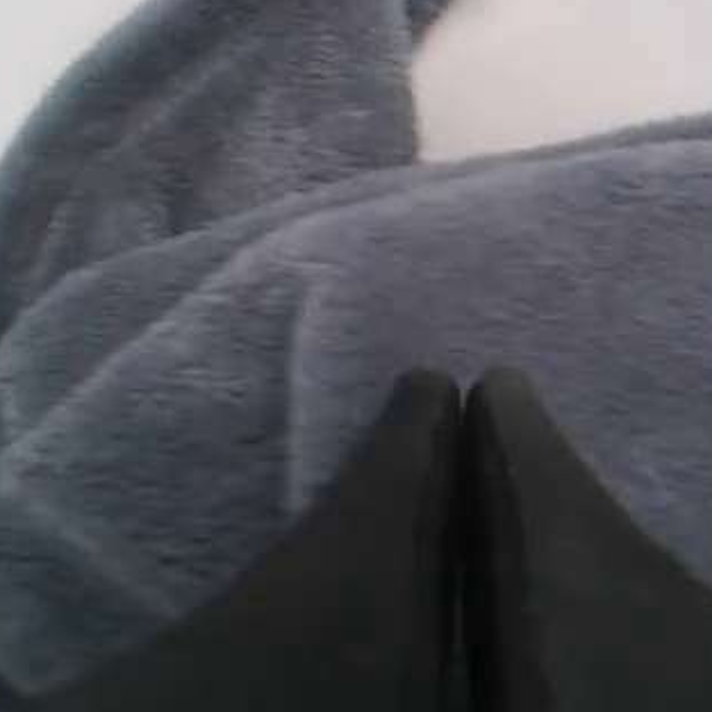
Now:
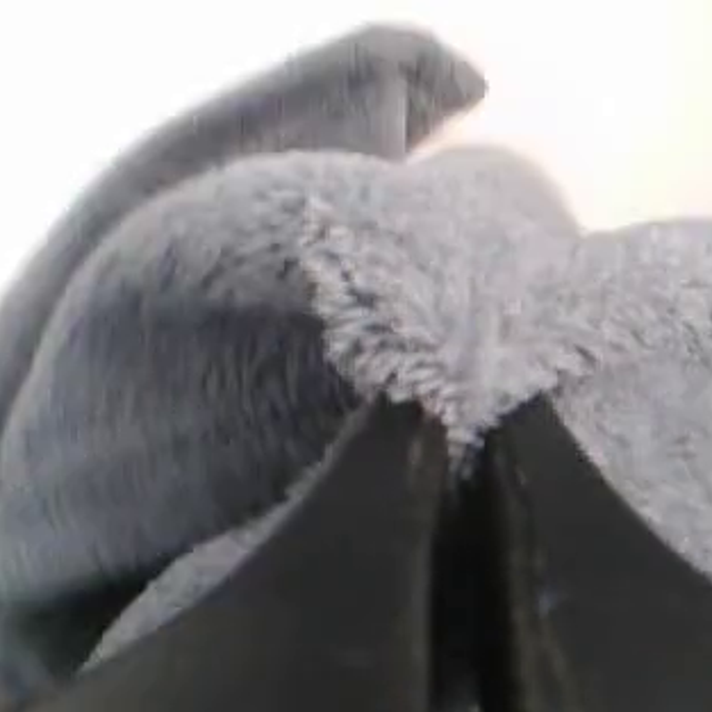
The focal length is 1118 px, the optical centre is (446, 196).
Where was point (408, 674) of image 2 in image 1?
on the gripper
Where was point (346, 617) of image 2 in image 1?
on the gripper
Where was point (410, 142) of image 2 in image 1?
[416, 23]
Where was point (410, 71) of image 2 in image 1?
out of view
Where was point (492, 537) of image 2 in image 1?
on the gripper
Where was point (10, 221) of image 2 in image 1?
out of view
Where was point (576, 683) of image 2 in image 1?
on the gripper
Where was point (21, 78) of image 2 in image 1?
out of view
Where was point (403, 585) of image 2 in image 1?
on the gripper
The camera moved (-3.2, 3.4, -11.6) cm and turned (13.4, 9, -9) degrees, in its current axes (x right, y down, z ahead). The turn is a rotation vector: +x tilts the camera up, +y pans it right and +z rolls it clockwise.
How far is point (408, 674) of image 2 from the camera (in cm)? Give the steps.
In image 1: it moves with the camera, so can't triangulate
Depth ~ 6.1 cm
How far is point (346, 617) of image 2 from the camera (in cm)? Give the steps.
In image 1: it moves with the camera, so can't triangulate
Depth ~ 6.9 cm
